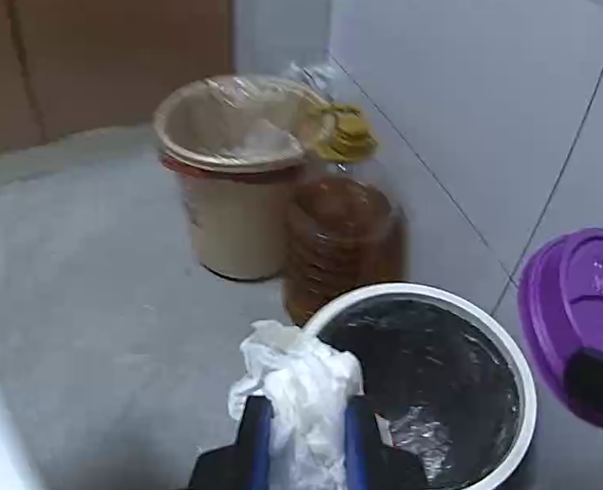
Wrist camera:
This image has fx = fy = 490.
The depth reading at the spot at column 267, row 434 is 0.108 metres.
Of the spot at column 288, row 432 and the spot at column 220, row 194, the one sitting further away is the spot at column 220, row 194.
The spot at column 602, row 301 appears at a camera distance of 0.150 metres.
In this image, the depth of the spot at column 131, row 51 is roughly 0.934 metres.
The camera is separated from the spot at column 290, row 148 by 0.682 metres.
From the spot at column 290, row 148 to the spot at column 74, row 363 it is 0.480 metres.
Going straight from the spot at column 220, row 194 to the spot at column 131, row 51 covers 0.471 metres.
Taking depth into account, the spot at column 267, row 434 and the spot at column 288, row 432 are 0.015 metres apart.
